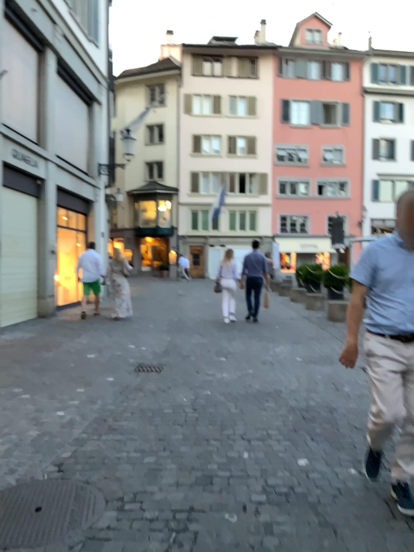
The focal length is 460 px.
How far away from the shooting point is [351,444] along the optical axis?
3.30 metres

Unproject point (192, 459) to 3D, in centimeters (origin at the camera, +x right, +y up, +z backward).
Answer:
(-9, -125, -305)

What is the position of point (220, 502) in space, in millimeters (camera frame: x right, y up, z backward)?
(75, -1259, -2496)

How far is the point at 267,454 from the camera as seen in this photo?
10.2 feet

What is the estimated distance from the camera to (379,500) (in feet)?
8.27

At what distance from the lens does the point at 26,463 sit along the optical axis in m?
3.05

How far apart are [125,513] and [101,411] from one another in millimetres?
1670

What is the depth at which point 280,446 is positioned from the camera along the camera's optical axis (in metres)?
3.24

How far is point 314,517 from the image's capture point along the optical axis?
2.33 meters

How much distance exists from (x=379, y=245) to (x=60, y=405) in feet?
10.2

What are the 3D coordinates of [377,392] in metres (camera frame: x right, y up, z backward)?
(0.93, -0.67, -2.52)

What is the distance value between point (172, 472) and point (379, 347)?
1470 millimetres

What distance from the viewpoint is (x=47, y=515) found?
96.1 inches

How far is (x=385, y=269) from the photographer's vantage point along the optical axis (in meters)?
2.53

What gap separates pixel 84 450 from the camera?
324cm
